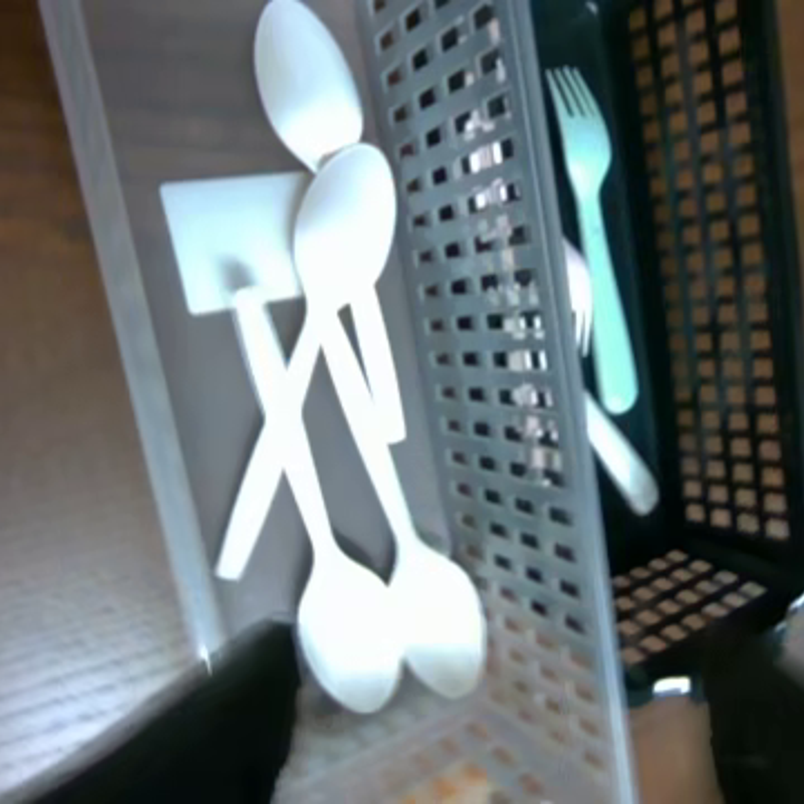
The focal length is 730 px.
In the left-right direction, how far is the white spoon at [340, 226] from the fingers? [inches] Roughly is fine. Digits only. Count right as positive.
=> -2
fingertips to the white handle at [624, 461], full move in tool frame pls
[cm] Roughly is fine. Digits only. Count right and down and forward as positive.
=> 6, 11, 23
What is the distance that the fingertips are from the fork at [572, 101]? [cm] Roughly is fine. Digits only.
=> 29
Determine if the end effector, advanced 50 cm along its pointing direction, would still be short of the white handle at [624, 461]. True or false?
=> False
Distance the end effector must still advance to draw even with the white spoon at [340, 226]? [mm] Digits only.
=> 203
